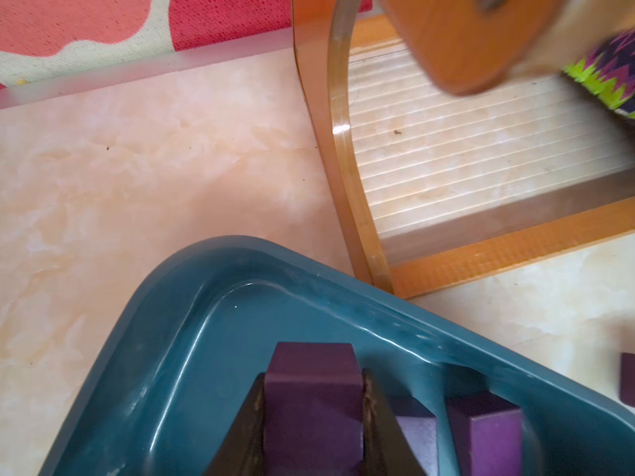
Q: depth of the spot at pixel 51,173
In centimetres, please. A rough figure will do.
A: 19 cm
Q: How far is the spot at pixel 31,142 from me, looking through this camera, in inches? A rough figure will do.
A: 8 in
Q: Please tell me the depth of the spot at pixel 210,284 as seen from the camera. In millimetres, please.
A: 152 mm
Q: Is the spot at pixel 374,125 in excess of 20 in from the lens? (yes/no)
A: No
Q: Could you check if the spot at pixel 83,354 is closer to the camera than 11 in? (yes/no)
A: Yes
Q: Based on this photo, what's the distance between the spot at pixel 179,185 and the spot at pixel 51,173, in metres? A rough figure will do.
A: 0.10 m
